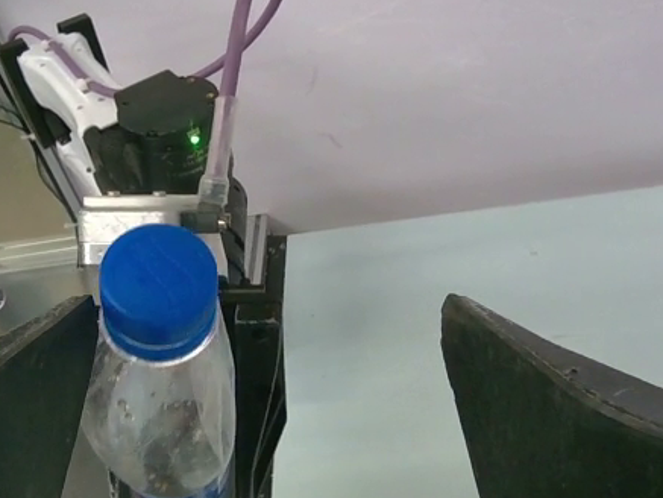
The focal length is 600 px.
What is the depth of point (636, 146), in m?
0.838
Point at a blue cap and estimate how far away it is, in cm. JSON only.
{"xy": [160, 272], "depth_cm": 14.9}
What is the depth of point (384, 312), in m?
0.739
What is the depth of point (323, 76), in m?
0.804
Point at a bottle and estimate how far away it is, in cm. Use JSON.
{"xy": [160, 410], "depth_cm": 17.3}
